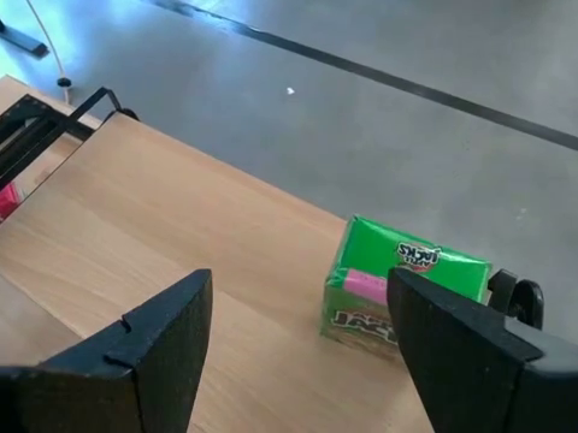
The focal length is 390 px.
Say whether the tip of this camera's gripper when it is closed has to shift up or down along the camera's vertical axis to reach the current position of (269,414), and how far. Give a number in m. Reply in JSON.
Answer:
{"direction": "down", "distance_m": 0.118}

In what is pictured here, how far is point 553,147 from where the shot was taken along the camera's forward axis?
1656 mm

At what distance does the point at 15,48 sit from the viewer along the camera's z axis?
6.877 ft

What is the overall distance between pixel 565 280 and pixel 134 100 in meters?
1.940

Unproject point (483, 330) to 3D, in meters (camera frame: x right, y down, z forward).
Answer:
(0.034, 0.020, 0.070)

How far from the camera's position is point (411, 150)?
5.453ft

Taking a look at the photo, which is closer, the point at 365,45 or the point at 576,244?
the point at 576,244

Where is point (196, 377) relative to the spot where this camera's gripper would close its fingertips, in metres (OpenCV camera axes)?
(-0.026, 0.019, -0.019)

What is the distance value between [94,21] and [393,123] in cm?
181.8

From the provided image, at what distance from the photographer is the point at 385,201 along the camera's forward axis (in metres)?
1.544

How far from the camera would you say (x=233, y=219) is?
0.345 m

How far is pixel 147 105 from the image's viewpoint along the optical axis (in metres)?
1.849

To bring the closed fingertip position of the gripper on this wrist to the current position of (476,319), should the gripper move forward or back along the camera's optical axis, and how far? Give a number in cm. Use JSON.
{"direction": "back", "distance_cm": 3.5}

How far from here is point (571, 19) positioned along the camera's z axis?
2063 mm

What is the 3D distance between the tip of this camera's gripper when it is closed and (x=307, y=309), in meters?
0.202

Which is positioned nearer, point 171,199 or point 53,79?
point 171,199

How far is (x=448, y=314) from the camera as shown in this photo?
0.253ft

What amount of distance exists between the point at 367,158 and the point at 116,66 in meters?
1.397

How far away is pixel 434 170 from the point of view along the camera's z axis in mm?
1610

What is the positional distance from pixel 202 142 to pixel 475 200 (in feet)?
3.753

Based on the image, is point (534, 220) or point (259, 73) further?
point (259, 73)

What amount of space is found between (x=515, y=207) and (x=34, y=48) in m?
2.493

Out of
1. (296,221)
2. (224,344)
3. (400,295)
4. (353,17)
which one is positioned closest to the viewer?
(400,295)

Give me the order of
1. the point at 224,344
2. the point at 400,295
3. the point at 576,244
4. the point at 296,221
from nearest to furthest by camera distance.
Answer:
the point at 400,295 → the point at 224,344 → the point at 296,221 → the point at 576,244

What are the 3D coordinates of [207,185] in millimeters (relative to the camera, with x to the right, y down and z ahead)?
(-77, -29, 364)

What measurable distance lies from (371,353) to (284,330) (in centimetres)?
6.5

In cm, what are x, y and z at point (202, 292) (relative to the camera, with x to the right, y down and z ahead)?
(-2.0, 1.8, 9.1)
